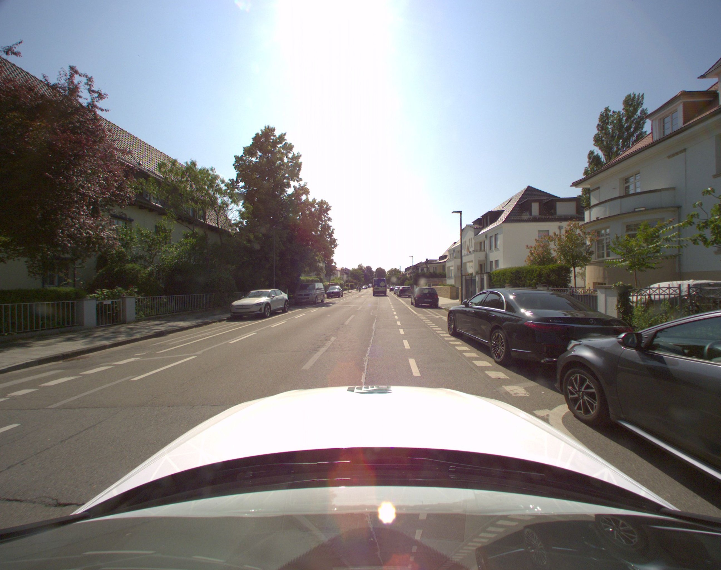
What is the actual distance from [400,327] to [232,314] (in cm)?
867

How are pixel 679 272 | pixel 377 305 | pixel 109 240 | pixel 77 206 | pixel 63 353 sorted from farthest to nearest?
pixel 377 305 > pixel 679 272 > pixel 109 240 > pixel 77 206 > pixel 63 353

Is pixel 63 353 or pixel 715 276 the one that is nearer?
pixel 63 353

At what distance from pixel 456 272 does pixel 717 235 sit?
3491cm

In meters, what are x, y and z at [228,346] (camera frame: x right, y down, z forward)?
(-3.53, 1.61, 6.94)

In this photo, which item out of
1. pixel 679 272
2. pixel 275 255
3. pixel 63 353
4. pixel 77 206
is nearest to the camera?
pixel 63 353

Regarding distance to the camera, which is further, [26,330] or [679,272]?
[679,272]

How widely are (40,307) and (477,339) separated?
1359 centimetres

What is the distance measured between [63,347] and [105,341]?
0.83m

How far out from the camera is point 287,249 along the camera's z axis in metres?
27.2

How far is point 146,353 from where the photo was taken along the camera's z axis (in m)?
6.44

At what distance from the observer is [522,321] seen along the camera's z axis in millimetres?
4746

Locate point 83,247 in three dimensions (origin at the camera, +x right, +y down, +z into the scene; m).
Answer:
(-9.85, -1.23, 9.43)

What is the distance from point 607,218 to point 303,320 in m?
17.0

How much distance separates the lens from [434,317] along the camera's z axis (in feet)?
42.7

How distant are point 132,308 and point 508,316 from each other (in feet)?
47.5

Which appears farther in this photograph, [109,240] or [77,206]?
[109,240]

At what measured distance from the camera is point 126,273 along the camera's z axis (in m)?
13.6

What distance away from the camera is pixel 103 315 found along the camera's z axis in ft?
39.3

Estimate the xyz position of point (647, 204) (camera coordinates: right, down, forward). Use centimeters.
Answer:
(1402, -388, 1341)

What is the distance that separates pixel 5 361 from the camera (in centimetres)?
581

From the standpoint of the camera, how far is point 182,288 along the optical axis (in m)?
15.5

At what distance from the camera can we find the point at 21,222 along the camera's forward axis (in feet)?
23.9
